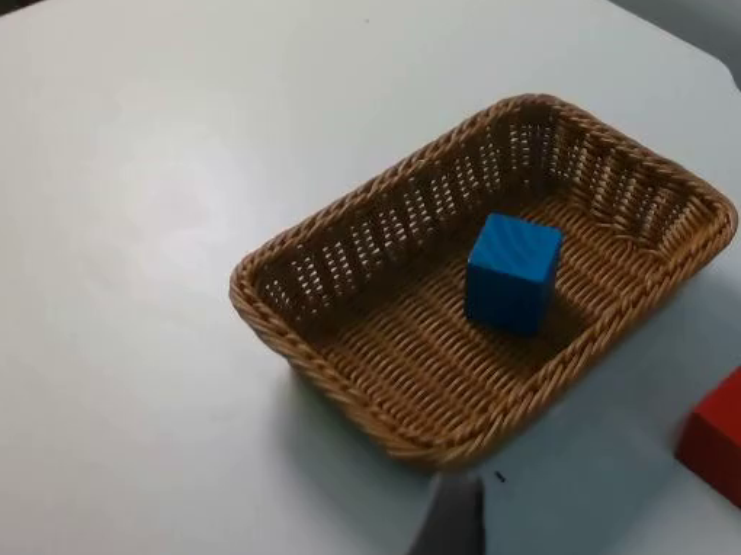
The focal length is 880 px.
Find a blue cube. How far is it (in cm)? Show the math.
Position in the image: (515, 254)
Opposite edges: (496, 327), (524, 222)
Size in pixels = √((524 - 496)² + (327 - 222)²) = 109 px
True size ≈ 7.0 cm
Depth = focal length · true size / size in pixels = 880 · 7.0 / 109 = 56.5 cm
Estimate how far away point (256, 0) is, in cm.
85.1
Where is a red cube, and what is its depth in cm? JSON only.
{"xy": [740, 436], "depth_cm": 47.7}
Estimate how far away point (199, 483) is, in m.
0.507
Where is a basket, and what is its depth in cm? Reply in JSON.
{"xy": [353, 294], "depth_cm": 59.0}
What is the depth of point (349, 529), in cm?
48.9
